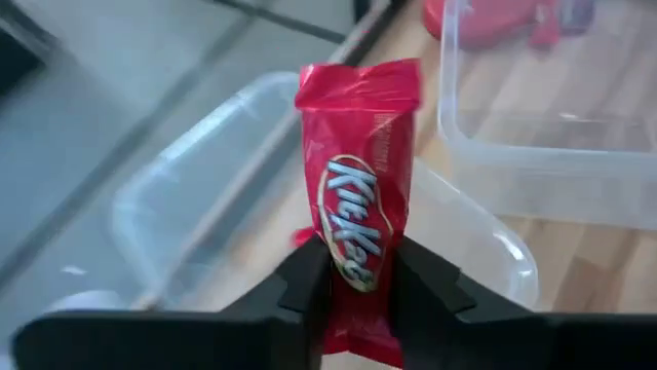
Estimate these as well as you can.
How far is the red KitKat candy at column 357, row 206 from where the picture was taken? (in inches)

It's 3.3 inches away.

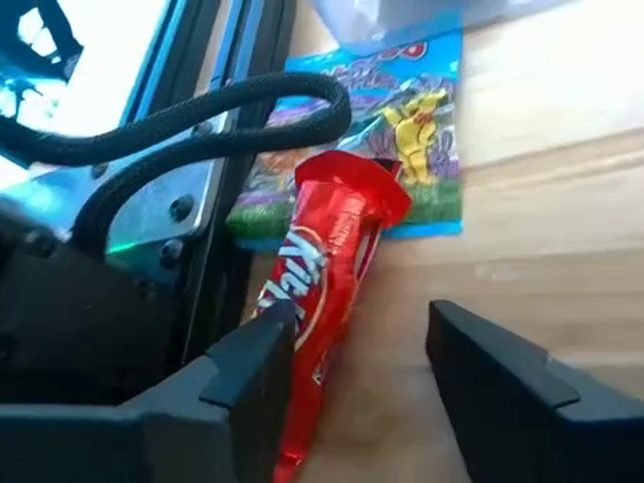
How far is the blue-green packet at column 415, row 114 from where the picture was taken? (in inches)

It's 5.1 inches away.

